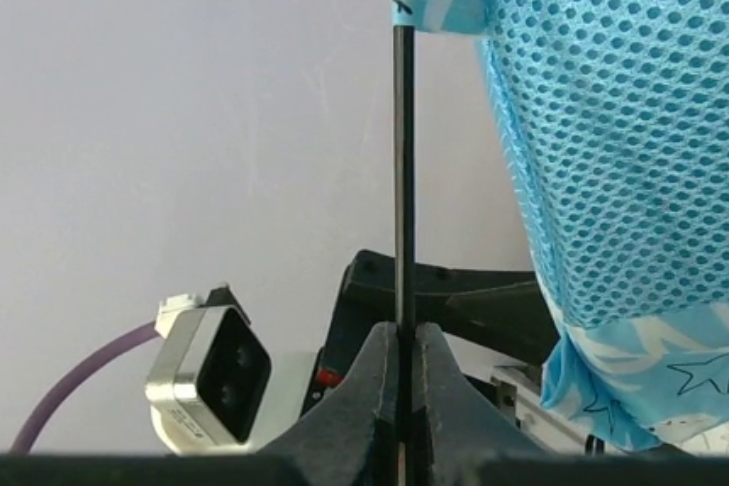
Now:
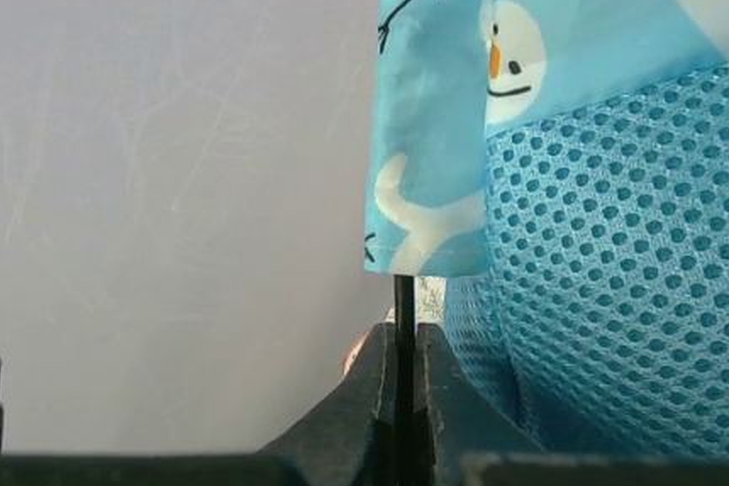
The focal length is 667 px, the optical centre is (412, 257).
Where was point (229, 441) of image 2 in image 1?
hidden
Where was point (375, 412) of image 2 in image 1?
on the gripper
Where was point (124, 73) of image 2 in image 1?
[299, 36]
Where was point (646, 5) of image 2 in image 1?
out of view
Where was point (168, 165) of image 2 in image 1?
[352, 103]
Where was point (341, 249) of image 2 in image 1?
hidden
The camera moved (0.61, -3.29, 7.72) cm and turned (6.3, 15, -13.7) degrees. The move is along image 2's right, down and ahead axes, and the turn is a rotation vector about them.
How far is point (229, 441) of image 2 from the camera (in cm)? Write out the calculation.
In image 1: hidden, so can't triangulate
Estimated depth ≈ 64.0 cm
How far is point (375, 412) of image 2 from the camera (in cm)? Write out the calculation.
In image 1: it moves with the camera, so can't triangulate
Estimated depth ≈ 9.3 cm
